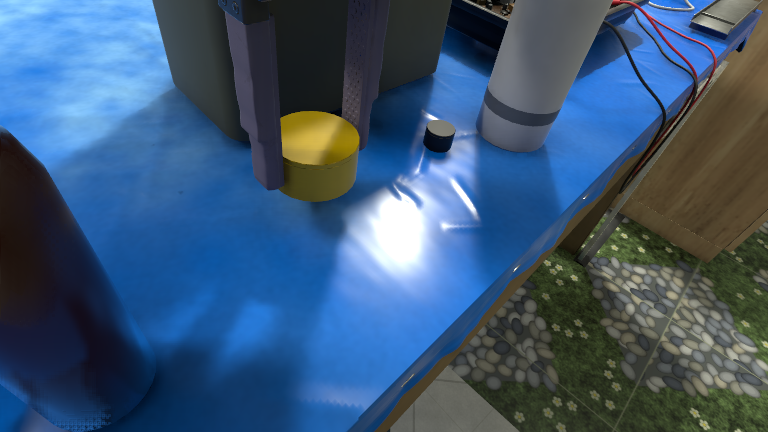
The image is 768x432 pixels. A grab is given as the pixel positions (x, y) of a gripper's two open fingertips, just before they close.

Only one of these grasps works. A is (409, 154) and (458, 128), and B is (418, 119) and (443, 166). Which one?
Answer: B

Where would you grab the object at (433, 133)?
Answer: [[424, 119], [447, 165]]

